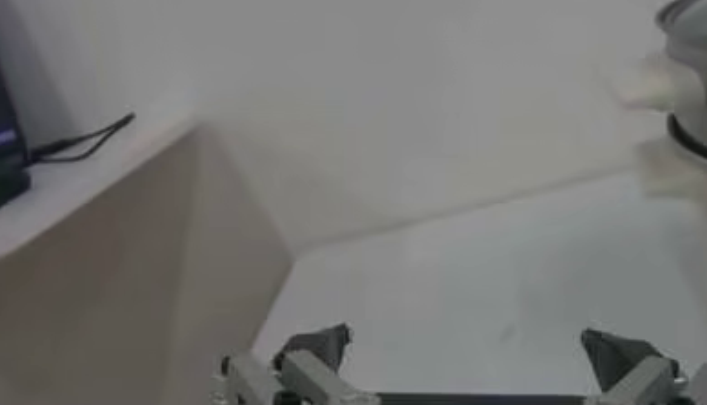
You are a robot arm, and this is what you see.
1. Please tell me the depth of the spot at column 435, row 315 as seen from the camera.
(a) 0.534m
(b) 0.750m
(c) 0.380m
a
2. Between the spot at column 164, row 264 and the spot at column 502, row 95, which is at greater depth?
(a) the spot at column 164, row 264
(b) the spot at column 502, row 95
a
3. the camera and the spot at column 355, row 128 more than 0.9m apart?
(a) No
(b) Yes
a
